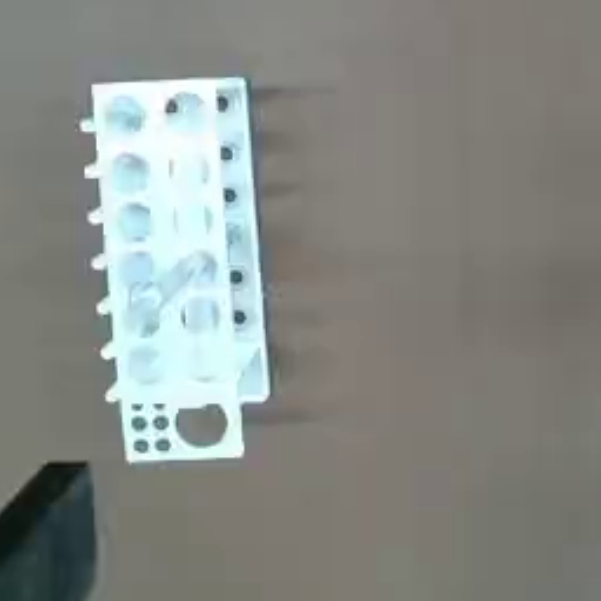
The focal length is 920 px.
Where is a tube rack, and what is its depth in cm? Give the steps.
Location: (177, 268)
Opposite edges: (163, 80), (194, 459)
Size in the image = sqrt((194 - 163)^2 + (459 - 80)^2) = 380 px
Real size: about 22.0 cm
Depth = focal length * real size / size in the image = 920 * 22.0 / 380 = 53.3 cm
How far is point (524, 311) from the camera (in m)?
0.62
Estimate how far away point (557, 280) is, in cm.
61.6
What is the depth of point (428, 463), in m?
0.63
